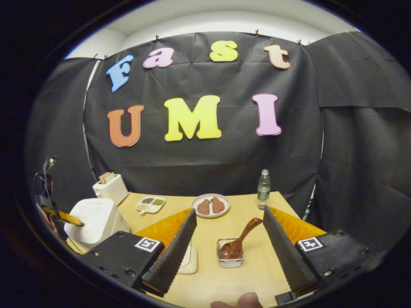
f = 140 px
Query: The wooden spoon at (238, 242) is it farther from camera than pixel (217, 100)?
Result: Nope
Query: Measure the straight-line distance from the wooden spoon at (238, 242) to pixel (154, 243). A rough figure will do. Spell it out.
Result: Three hundred forty-nine millimetres
Query: Quick one: depth of pixel (332, 220)? A rough figure will do. Spell it out.
Result: Five hundred twenty-one millimetres
Query: In terms of depth, which comes first from the camera: pixel (310, 166) or pixel (154, 243)?
Result: Pixel (154, 243)
Query: What's the depth of pixel (124, 135) in this frame? A rough figure will do. Spell it out.
Result: Eight hundred thirty-nine millimetres
Query: Range to pixel (141, 183)? A rough figure will do. Spell it out.
Result: Eight hundred ninety-six millimetres
Query: Pixel (216, 172) is less than 1900 millimetres from camera, true?
Result: Yep
